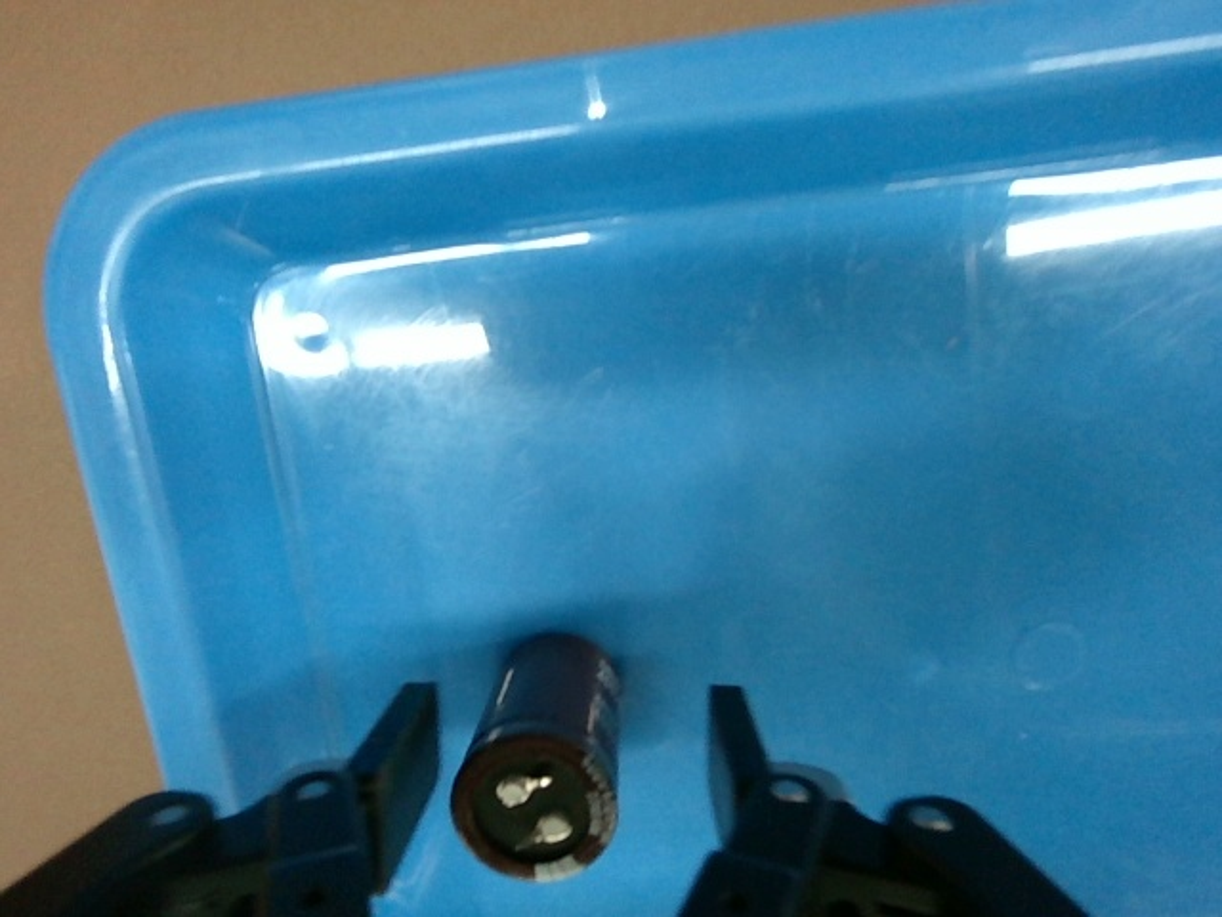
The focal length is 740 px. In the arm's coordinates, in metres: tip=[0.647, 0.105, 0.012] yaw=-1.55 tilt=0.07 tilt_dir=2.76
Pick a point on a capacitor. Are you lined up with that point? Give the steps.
Capacitor: pixel (543, 755)
Going straight down, the gripper lands at: (570, 746)
Error right in the image ≈ -0.002 m
Error up in the image ≈ 0.016 m
Image right, in the arm's axes = (cos(yaw), sin(yaw)) = (cos(-1.55), sin(-1.55)) = (0.021, -1.000)
Image up, in the arm's axes = (-sin(yaw), cos(yaw)) = (1.000, 0.021)
Move = error right * image right + error up * image up = -0.002 * (0.021, -1.000) + 0.016 * (1.000, 0.021) = (0.016, 0.002) m
New position = tip + move = (0.647, 0.105) + (0.016, 0.002) = (0.663, 0.107) m
Distance to move = sqrt(0.016^2 + 0.002^2) = 0.016 m
Lined up (within 0.02 m)? 0.016 < 0.02, so yes
